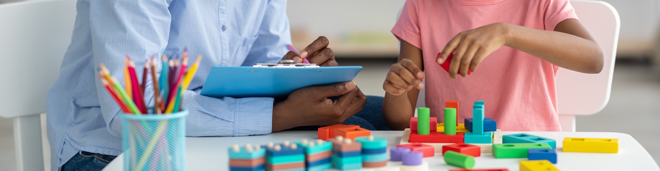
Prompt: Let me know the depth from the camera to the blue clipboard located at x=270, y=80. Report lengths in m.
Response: about 1.24 metres

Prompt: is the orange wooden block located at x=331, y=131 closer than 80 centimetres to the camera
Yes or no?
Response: no

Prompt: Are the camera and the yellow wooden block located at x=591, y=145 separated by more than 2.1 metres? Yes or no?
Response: no

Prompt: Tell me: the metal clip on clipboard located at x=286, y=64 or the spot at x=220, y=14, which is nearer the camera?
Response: the metal clip on clipboard located at x=286, y=64

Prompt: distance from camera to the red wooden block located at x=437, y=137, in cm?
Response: about 115 centimetres

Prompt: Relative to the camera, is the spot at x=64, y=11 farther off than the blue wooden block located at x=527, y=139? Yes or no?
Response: yes

